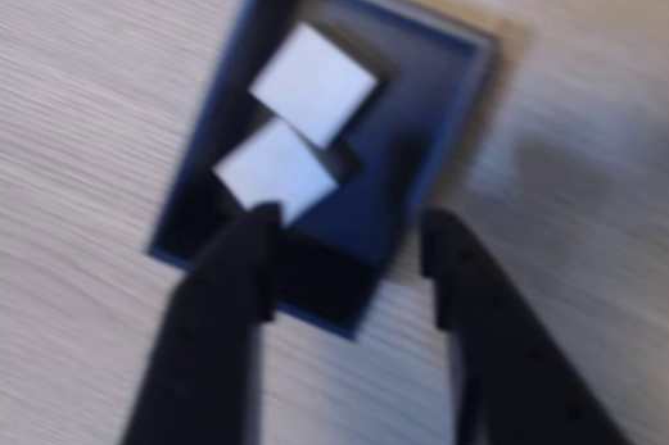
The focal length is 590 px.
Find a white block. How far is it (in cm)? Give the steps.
Location: (310, 83)
Edge pixels: (275, 55), (350, 115)
Apparent span = sqrt((350 - 275)^2 + (115 - 55)^2) = 96 px
Physical span ≈ 2.5 cm
Distance = focal length * physical span / apparent span = 590 * 2.5 / 96 = 15.4 cm
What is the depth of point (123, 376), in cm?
18.0
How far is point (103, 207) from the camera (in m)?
0.167
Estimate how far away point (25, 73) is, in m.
0.161
